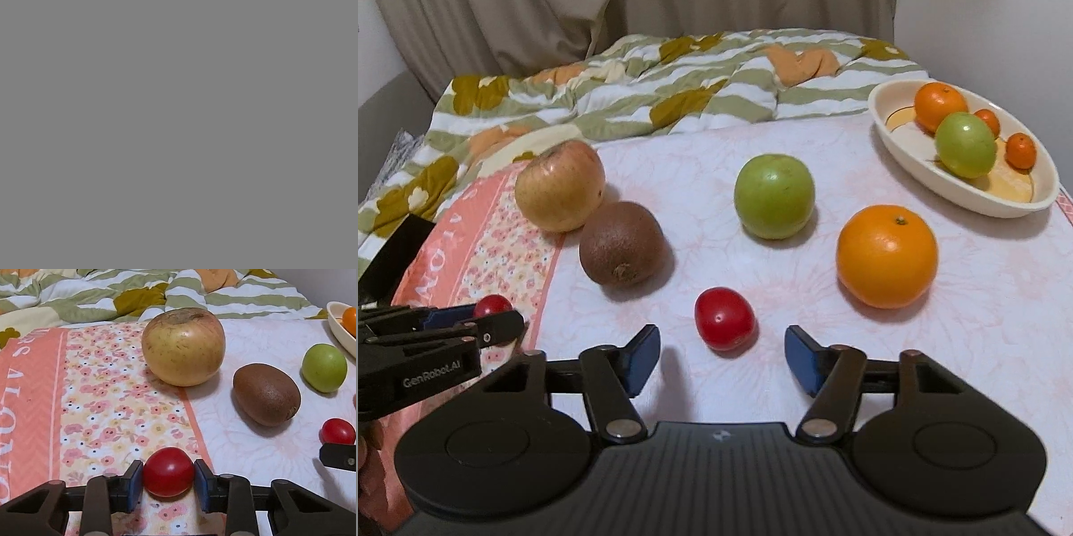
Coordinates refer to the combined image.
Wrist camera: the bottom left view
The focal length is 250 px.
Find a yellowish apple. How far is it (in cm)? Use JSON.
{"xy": [183, 346], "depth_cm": 18.4}
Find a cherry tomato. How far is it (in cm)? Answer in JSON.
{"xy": [168, 472], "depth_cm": 14.0}
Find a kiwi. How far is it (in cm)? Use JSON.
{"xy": [266, 395], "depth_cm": 17.9}
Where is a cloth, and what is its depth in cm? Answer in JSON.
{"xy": [110, 391], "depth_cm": 21.3}
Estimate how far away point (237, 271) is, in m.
0.91
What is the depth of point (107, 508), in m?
0.08
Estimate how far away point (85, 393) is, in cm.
20.9
